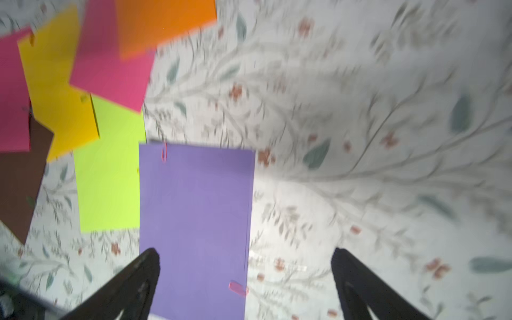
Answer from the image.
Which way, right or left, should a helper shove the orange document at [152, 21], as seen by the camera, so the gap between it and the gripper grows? Left.
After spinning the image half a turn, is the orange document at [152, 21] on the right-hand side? Yes.
